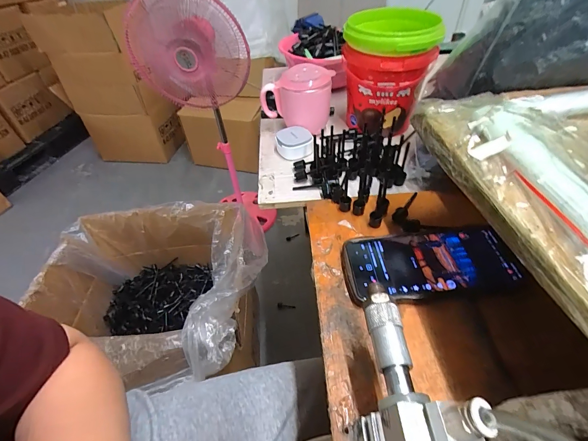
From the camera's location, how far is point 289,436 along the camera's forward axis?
37.8 centimetres

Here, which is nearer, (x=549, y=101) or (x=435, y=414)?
(x=435, y=414)

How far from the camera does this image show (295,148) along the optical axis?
1.522 feet

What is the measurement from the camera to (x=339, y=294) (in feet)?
1.002

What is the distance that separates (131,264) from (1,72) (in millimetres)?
1719

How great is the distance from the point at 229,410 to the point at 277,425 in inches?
2.48

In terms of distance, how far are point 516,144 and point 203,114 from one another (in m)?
1.466

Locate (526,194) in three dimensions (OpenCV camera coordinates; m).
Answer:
(0.143, -0.016, 0.190)

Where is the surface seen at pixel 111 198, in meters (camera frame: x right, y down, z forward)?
(-1.090, -0.134, 1.835)

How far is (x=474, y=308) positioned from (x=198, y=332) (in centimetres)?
41.4

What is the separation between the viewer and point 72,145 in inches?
75.56

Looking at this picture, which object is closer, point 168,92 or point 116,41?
point 168,92

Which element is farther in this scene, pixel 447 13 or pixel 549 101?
pixel 447 13

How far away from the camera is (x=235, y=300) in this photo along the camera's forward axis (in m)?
0.584

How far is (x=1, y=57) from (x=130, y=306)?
1.814 metres

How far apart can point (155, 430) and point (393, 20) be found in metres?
0.627

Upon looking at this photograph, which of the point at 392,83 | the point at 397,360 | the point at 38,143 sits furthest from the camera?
the point at 38,143

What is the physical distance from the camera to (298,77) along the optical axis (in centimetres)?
45.6

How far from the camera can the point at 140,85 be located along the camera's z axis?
4.957 feet

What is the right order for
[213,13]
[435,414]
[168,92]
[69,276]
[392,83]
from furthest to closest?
[168,92] → [213,13] → [69,276] → [392,83] → [435,414]

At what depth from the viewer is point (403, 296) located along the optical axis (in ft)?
0.940

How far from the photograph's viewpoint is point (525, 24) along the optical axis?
10.70 inches

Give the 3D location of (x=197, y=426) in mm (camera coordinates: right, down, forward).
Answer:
(-111, 238, 354)
